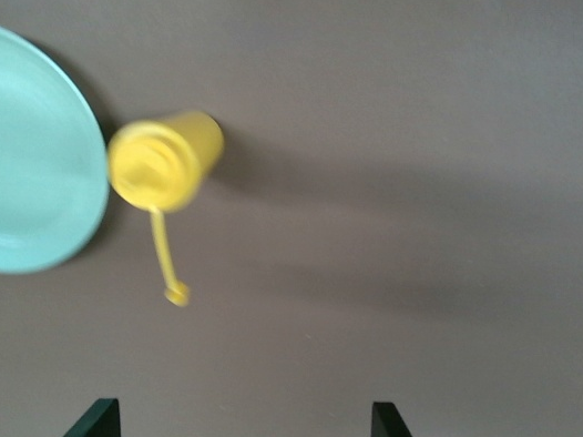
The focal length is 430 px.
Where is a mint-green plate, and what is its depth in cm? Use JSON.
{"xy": [16, 183], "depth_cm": 37.0}
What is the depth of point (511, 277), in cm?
41.4
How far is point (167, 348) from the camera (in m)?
0.443
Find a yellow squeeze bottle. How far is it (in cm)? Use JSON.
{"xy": [161, 159], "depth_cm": 21.8}
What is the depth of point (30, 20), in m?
0.329
